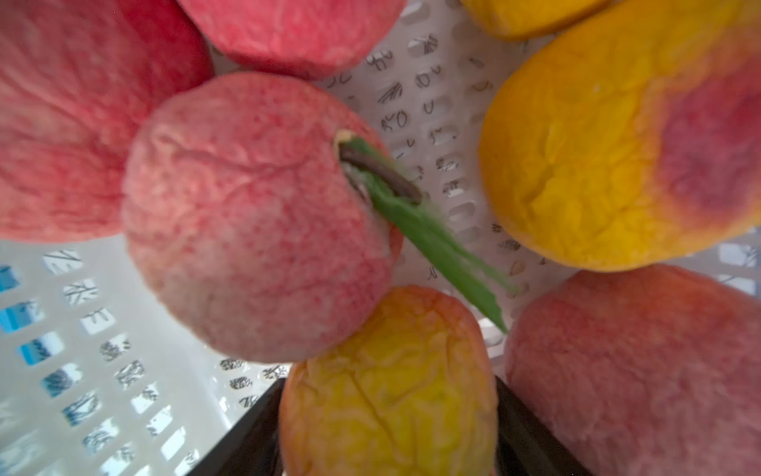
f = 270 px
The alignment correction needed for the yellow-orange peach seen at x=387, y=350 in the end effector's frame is 0.000 metres to the right and 0.036 metres up.
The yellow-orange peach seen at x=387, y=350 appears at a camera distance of 0.065 metres.
